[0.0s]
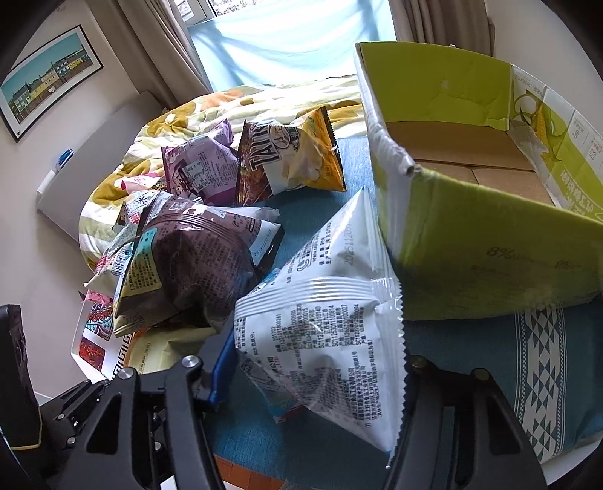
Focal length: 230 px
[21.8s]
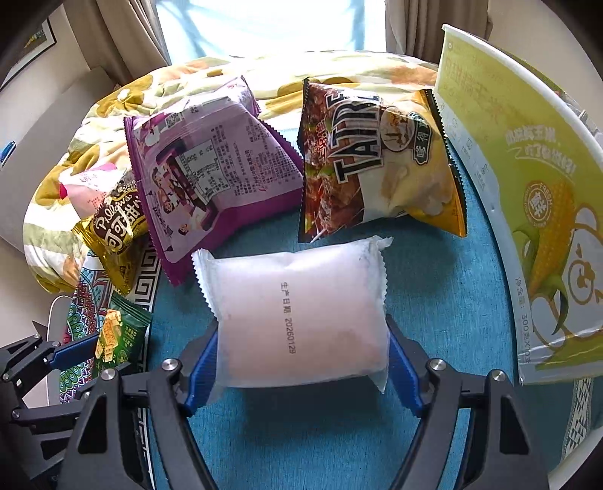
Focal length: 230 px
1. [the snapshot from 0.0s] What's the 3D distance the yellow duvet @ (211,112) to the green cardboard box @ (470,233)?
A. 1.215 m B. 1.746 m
A. 1.215 m
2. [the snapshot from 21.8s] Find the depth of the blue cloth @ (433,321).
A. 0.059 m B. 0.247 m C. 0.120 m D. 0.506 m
C. 0.120 m
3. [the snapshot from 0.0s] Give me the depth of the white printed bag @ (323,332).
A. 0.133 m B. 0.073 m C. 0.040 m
B. 0.073 m
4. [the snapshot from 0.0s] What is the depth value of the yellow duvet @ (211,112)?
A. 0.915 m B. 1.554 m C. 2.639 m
A. 0.915 m
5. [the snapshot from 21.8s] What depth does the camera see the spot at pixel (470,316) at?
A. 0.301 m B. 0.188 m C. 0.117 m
C. 0.117 m
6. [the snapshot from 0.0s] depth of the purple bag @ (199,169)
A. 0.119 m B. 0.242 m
B. 0.242 m
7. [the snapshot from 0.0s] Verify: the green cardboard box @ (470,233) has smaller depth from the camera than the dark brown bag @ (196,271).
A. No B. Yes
B. Yes
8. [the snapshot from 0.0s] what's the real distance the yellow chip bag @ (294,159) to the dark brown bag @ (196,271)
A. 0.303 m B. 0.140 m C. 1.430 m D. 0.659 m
B. 0.140 m
